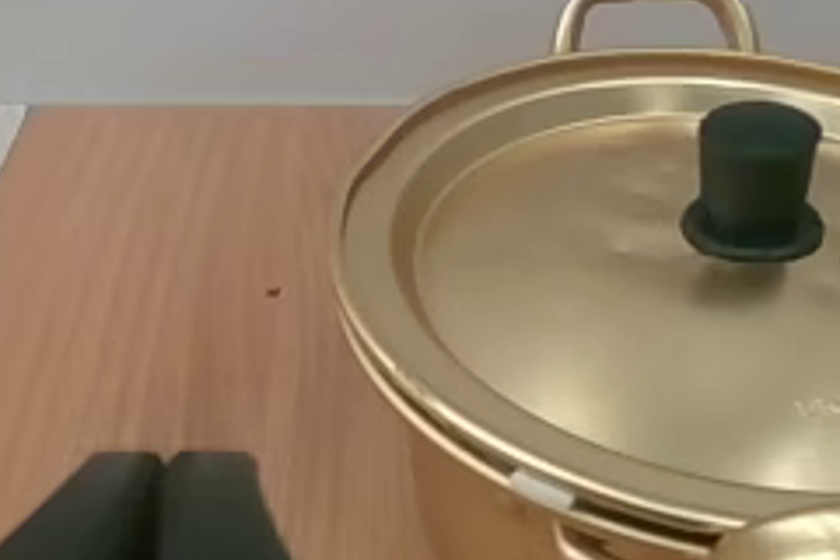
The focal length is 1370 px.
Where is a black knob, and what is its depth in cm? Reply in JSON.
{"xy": [754, 183], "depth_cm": 26.0}
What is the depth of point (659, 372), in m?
0.245
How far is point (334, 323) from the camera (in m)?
0.382
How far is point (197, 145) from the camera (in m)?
0.473
